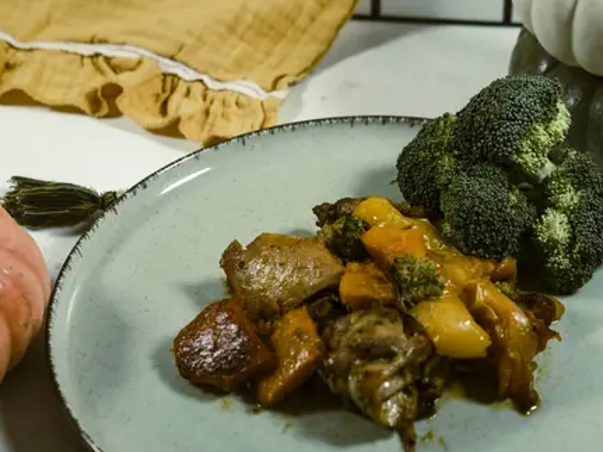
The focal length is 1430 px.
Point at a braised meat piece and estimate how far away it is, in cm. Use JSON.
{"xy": [378, 367], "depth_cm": 52.6}
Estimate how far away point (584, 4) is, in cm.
64.7
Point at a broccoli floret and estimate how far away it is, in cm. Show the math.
Pixel: (577, 224)
Opposite edges: (563, 293), (589, 157)
Size in pixels = sqrt((589 - 563)**2 + (293 - 157)**2) = 138 px
Real size ~ 5.7 cm
Distance = focal length * real size / size in pixels = 1430 * 5.7 / 138 = 59.1 cm
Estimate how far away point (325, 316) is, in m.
0.56
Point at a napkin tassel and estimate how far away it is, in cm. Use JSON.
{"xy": [53, 203], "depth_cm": 67.9}
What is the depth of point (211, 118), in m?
0.77
